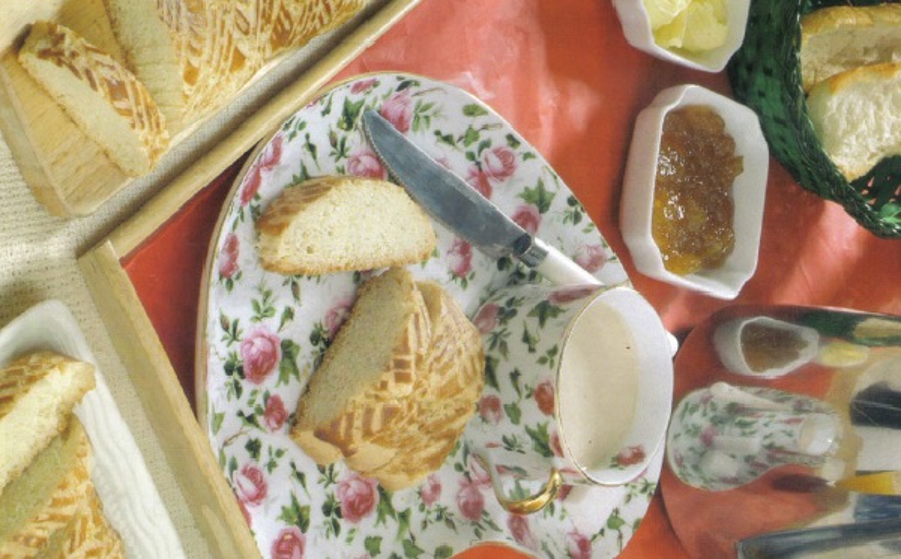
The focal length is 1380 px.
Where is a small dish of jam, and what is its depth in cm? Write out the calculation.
Position in the image: (696, 191)
Edge pixels: (694, 86), (697, 290)
Span in the image = sqrt((697 - 694)^2 + (290 - 86)^2) = 204 px
True span ≈ 10.5 cm
Depth = focal length * true span / span in the image = 1380 * 10.5 / 204 = 71.0 cm
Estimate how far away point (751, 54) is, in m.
0.727
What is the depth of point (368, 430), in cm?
54.2
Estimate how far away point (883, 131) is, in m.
0.753
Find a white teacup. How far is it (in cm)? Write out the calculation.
Position in the image: (569, 386)
Edge pixels: (521, 513), (608, 287)
Span in the image = sqrt((608 - 521)^2 + (513 - 287)^2) = 242 px
True span ≈ 10.4 cm
Depth = focal length * true span / span in the image = 1380 * 10.4 / 242 = 59.3 cm
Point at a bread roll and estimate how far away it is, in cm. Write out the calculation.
Position in the image: (392, 404)
Edge pixels: (331, 462), (458, 305)
Span in the image = sqrt((458 - 331)^2 + (462 - 305)^2) = 202 px
True span ≈ 8.2 cm
Depth = focal length * true span / span in the image = 1380 * 8.2 / 202 = 56.0 cm
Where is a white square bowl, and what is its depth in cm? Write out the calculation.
Position in the image: (739, 191)
Edge pixels: (690, 86), (702, 292)
Span in the image = sqrt((702 - 690)^2 + (292 - 86)^2) = 206 px
True span ≈ 10.6 cm
Depth = focal length * true span / span in the image = 1380 * 10.6 / 206 = 71.0 cm
